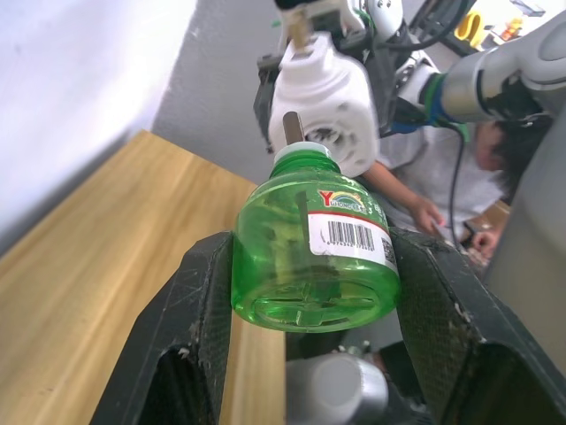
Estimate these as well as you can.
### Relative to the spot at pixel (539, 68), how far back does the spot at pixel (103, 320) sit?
Around 7.4 centimetres, I think.

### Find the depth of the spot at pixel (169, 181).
Depth: 53.0 centimetres.

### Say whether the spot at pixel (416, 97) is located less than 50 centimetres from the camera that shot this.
yes

